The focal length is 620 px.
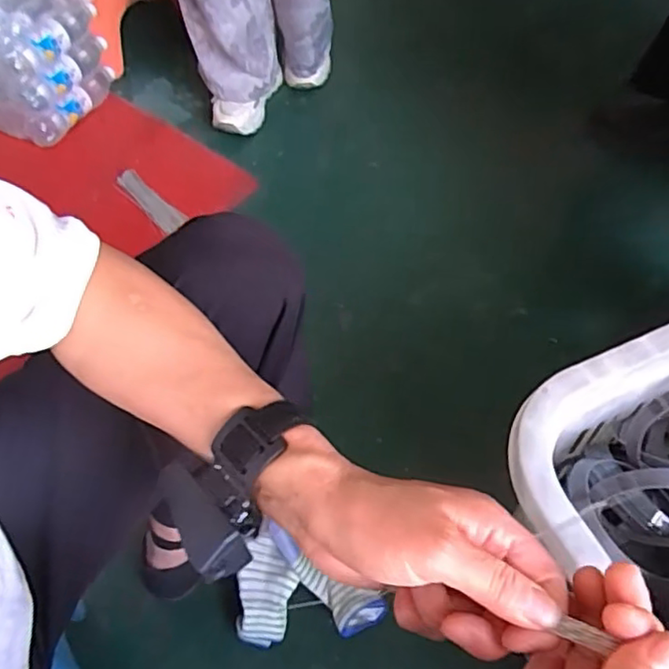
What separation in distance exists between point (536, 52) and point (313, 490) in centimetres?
128.5

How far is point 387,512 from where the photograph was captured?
11.38 inches

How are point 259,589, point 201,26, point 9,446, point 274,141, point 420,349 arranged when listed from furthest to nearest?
point 274,141 > point 201,26 > point 420,349 > point 259,589 > point 9,446

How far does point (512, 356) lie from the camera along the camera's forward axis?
98.6cm

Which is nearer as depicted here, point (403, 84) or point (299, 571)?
point (299, 571)

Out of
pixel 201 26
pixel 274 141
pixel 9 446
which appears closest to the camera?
pixel 9 446

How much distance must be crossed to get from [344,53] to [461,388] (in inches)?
32.77

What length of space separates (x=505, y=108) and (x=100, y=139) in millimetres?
804

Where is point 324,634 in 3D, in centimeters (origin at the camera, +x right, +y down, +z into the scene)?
(-1.2, 36.2, 73.0)

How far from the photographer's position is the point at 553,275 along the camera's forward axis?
1019 mm

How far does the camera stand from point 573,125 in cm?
120.0

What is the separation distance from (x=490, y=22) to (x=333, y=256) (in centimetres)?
79.0

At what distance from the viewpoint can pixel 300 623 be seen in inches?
28.54

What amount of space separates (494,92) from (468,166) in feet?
0.712

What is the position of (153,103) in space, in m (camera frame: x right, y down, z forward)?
(-0.384, -0.489, 1.306)

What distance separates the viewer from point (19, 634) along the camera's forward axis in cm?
37.9

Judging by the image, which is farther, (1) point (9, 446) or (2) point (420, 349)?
(2) point (420, 349)

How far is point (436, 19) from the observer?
1.509m

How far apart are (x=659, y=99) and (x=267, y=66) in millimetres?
719

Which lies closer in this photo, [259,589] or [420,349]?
[259,589]

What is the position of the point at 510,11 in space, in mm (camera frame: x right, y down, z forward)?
(408, -750, 1473)

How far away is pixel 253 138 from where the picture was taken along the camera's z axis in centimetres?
124.8

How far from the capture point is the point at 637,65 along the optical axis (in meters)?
1.144
